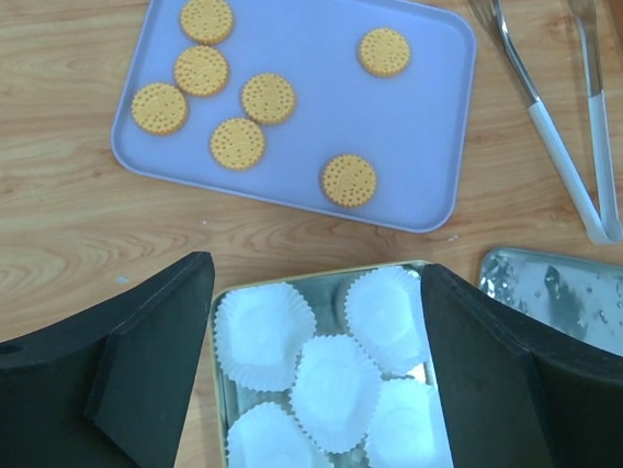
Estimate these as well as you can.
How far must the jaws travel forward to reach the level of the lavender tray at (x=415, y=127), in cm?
26.2 centimeters
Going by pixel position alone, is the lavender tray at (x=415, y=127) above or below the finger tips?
above
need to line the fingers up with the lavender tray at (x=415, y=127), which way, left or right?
right
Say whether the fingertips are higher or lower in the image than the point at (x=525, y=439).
higher
